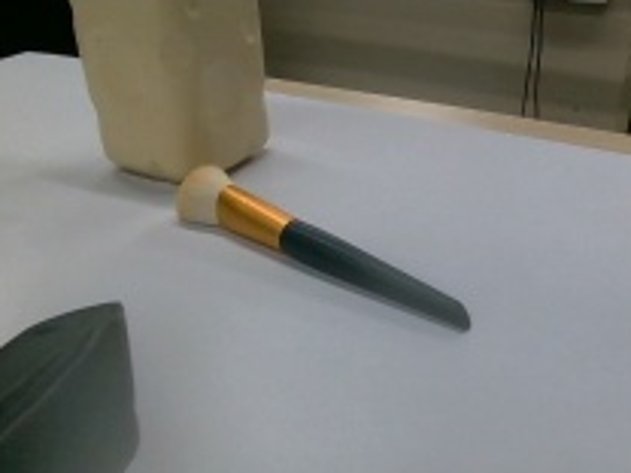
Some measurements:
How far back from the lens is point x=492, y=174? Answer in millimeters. 389
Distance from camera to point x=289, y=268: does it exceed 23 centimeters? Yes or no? Yes
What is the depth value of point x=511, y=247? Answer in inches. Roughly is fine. 12
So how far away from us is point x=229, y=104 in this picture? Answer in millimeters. 386
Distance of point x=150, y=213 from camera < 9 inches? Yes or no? No
